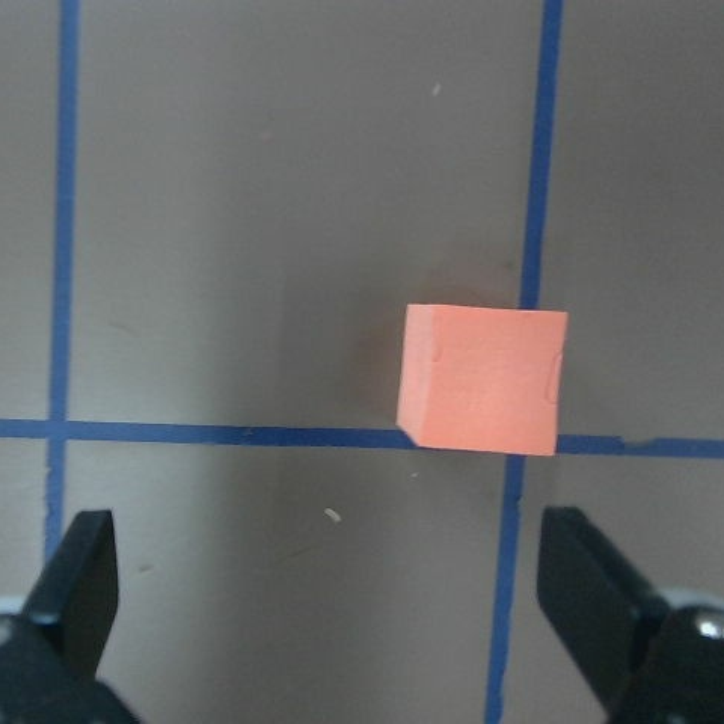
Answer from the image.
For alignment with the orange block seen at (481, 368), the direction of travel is right.
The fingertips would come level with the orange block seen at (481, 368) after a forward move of 15 cm.
